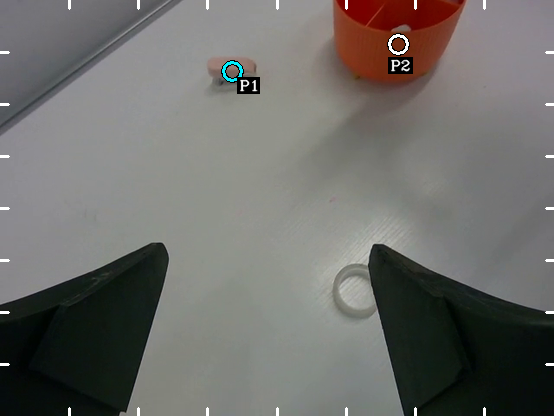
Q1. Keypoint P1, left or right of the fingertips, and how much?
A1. For keypoint P1: 5.6 cm left.

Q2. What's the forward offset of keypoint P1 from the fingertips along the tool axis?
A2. Close to 34.7 cm.

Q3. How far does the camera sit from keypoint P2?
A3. The depth is 38.5 cm.

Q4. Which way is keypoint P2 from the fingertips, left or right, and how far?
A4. Maybe 14.3 cm right.

